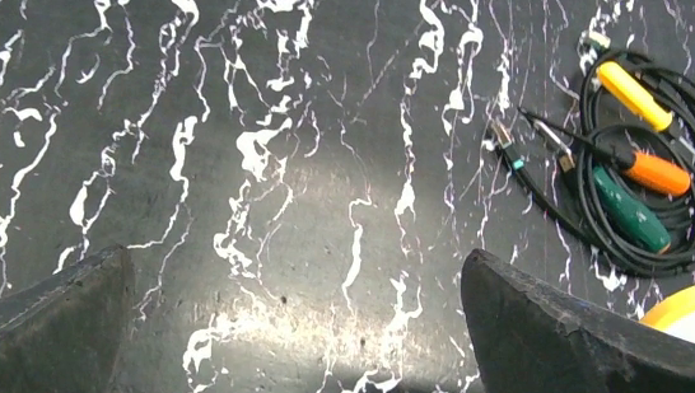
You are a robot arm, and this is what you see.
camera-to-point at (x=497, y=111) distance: 49.7 cm.
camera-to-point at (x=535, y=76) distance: 52.4 cm.
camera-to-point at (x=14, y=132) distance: 36.1 cm.
